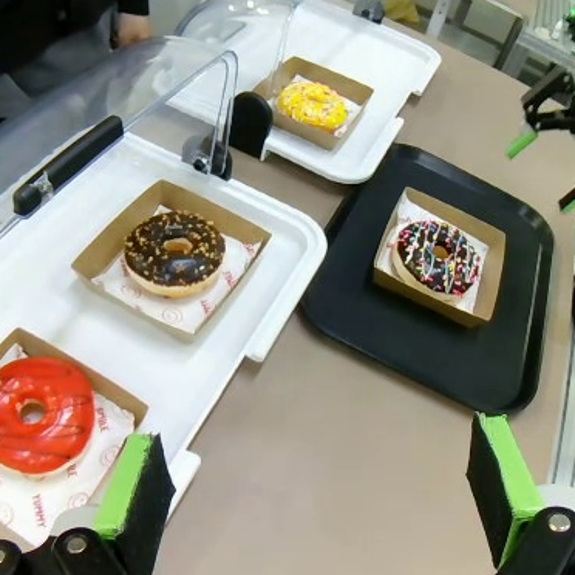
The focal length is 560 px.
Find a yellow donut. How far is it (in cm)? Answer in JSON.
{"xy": [313, 105], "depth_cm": 69.4}
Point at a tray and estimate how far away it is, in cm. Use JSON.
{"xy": [484, 368], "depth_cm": 53.4}
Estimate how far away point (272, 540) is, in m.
0.39
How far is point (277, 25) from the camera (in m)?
0.57
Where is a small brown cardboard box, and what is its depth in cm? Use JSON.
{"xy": [467, 223], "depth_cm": 62.9}
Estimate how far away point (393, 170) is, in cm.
70.1
